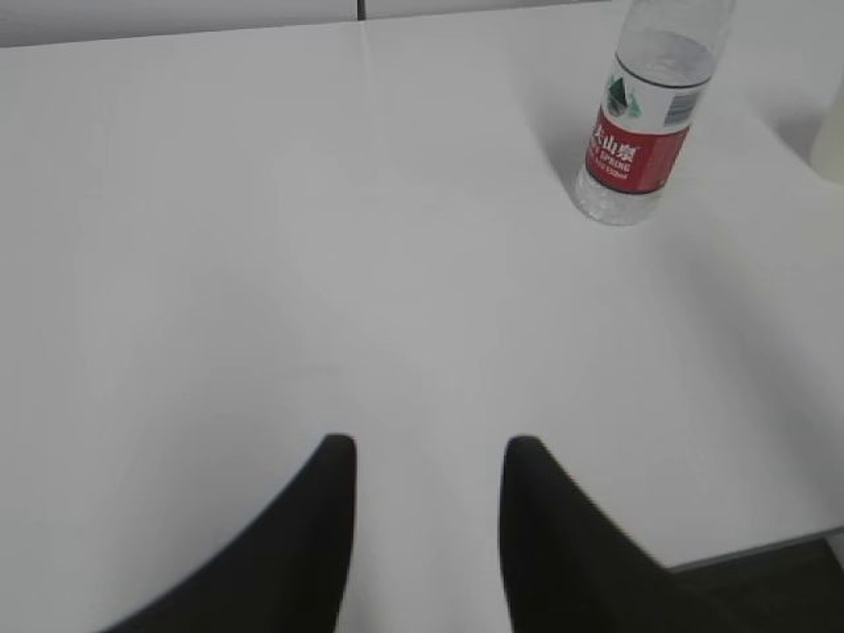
If the end effector travels 0.56 meters straight along where it's pointed, does it stop short of the bottle? Answer yes or no.
Answer: No.
How far to the side of the end effector does the bottle lie in m? Count right as positive.
Answer: +0.137
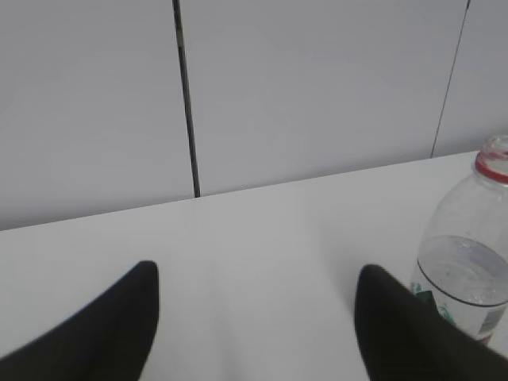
If the end effector travels 0.26 meters straight along where it's pointed, does it stop short of the bottle at (468, 262)? Answer yes or no.
Answer: No.
How far to the side of the end effector does the bottle at (468, 262) lie in m? Positive means right.
Answer: +0.128
